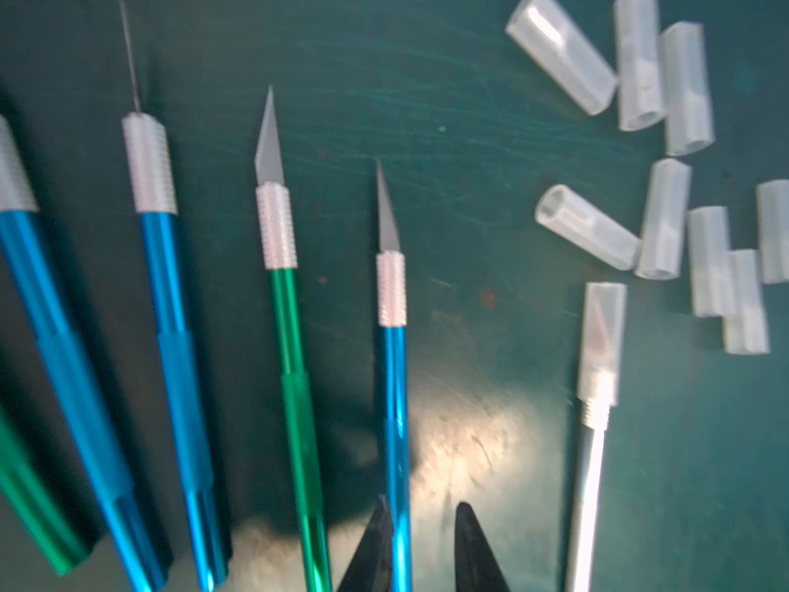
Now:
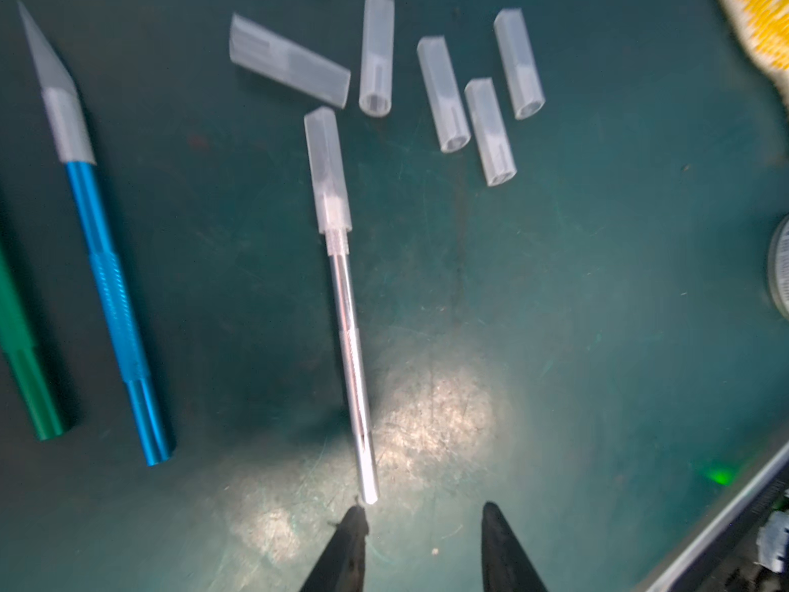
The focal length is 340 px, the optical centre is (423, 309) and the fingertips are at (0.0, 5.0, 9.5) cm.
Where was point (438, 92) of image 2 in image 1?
[710, 262]
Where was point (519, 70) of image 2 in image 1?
[783, 244]
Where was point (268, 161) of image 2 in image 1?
[544, 322]
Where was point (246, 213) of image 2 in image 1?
[515, 373]
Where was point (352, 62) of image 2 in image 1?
[634, 226]
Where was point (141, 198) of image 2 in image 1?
[430, 357]
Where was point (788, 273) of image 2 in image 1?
out of view
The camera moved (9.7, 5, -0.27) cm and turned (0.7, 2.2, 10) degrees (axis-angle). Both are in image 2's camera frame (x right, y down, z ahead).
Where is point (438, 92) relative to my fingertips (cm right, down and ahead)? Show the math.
In image 1: (710, 262)
Lens distortion: small
Without the rotation = (710, 262) rotated by (-0.7, -2.2, -10) degrees = (676, 221)
Parallax in x = 676 - 438 = 238 px
Pixels from centre = 676 - 423 = 253 px
Depth = (focal length * move right - pixels from centre * move ahead) / parallax = (340 * 9.7 - 253 * (-0.27)) / 238 = (3298 - (-68.31)) / 238 = 3366.31 / 238 = 14.1 cm
Right of the camera ~ 0.6 cm
Down from the camera ~ -8.4 cm
From the fingertips = (right, down, depth) - fingertips = (0.6, -8.4, 14.1) - (0.0, 5.0, 9.5) = (0.6, -13.4, 4.6) cm
Between the fingers? no
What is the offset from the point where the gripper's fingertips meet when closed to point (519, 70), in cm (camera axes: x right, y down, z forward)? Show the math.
In image 1: (783, 244)
Lens distortion: small
Without the rotation = (783, 244) rotated by (-0.7, -2.2, -10) degrees = (740, 193)
Parallax in x = 740 - 519 = 221 px
Pixels from centre = 740 - 423 = 317 px
Depth = (focal length * move right - pixels from centre * move ahead) / parallax = (340 * 9.7 - 317 * (-0.27)) / 221 = (3298 - (-85.59)) / 221 = 3383.59 / 221 = 15.3 cm
Right of the camera ~ 4.3 cm
Down from the camera ~ -10.1 cm
From the fingertips = (right, down, depth) - fingertips = (4.3, -10.1, 15.3) - (0.0, 5.0, 9.5) = (4.3, -15.1, 5.8) cm
Between the fingers? no
